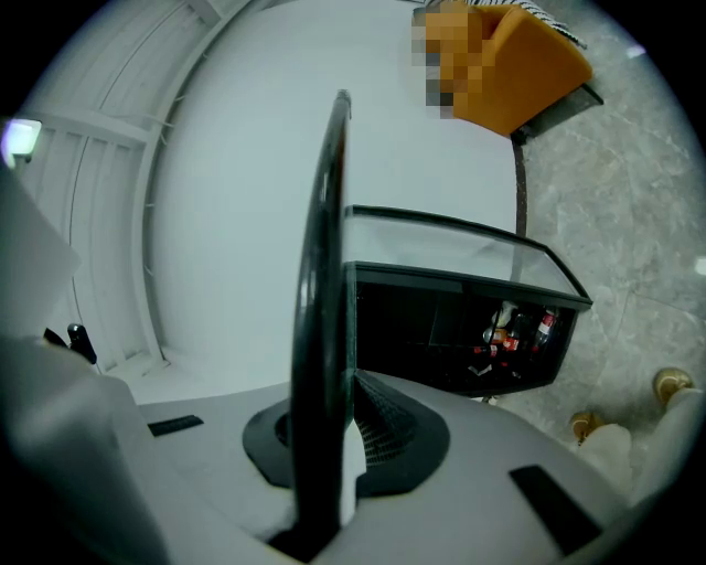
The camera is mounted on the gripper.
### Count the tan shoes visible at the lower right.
There are two tan shoes.

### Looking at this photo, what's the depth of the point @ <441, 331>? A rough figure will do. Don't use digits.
twenty-eight inches

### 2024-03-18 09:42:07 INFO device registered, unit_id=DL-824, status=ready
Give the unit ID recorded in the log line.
The unit ID is DL-824.

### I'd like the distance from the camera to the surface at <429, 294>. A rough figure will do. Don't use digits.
twenty-seven inches

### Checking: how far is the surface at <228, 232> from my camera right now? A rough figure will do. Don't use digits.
thirty-one inches

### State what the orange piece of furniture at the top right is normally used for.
It is normally used for sitting on.

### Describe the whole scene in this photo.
A fisheye view looks down over a large white surface, with a black-framed, box-like container holding bottles near the middle. An orange seat stands at the top right on a grey, marbled floor, and part of that area is pixelated. Someone's feet show at the lower right, and parts of the gripper fill the bottom of the view.

